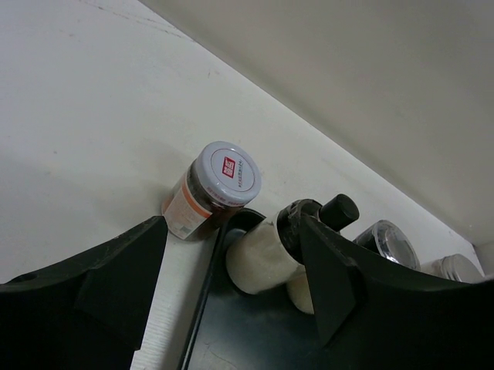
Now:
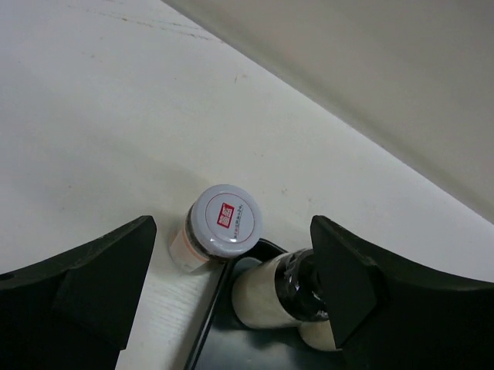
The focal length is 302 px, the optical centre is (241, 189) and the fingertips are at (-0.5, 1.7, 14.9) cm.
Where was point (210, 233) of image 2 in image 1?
[217, 180]
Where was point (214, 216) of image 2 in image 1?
[218, 166]
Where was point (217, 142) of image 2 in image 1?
[196, 126]
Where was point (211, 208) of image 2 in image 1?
[215, 159]
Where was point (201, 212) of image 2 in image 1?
[207, 161]
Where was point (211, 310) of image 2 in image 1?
[210, 274]
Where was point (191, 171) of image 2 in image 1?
[174, 149]
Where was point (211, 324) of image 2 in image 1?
[209, 290]
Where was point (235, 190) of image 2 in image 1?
[234, 148]
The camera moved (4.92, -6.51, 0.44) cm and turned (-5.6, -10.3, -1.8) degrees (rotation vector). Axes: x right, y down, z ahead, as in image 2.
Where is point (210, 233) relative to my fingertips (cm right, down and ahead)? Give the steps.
In image 1: (217, 180)
Lens distortion: small
Corrected for the turn = (217, 180) rotated by (5.6, 10.3, 1.8) degrees = (272, 150)
Disparity in y = 150 - 233 = -83 px
Pixels from centre = 150 - 189 = -39 px
Depth = (focal length * move down - pixels from centre * move ahead) / disparity = (302 * (-6.51) - (-39) * 0.44) / (-83) = (-1966.02 - (-17.16)) / (-83) = -1948.86 / (-83) = 23.5 cm
Right of the camera = (x - centre x) * depth / focal length = (210 - 241) * 23.5 / 302 = -2.4 cm
Down from the camera = (y - centre y) * depth / focal length = (233 - 189) * 23.5 / 302 = 3.4 cm
From the fingertips = (right, down, depth) - fingertips = (-2.4, 3.4, 23.5) - (-0.5, 1.7, 14.9) = (-1.9, 1.7, 8.6) cm
Would closing now pinch that exact spot? no
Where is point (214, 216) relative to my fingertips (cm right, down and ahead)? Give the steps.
In image 1: (218, 166)
Lens distortion: small
Corrected for the turn = (218, 166) rotated by (5.6, 10.3, 1.8) degrees = (274, 136)
Disparity in y = 136 - 216 = -80 px
Pixels from centre = 136 - 189 = -53 px
Depth = (focal length * move down - pixels from centre * move ahead) / disparity = (302 * (-6.51) - (-53) * 0.44) / (-80) = (-1966.02 - (-23.32)) / (-80) = -1942.7 / (-80) = 24.3 cm
Right of the camera = (x - centre x) * depth / focal length = (214 - 241) * 24.3 / 302 = -2.2 cm
Down from the camera = (y - centre y) * depth / focal length = (216 - 189) * 24.3 / 302 = 2.2 cm
From the fingertips = (right, down, depth) - fingertips = (-2.2, 2.2, 24.3) - (-0.5, 1.7, 14.9) = (-1.7, 0.5, 9.4) cm
Would closing now pinch that exact spot? no
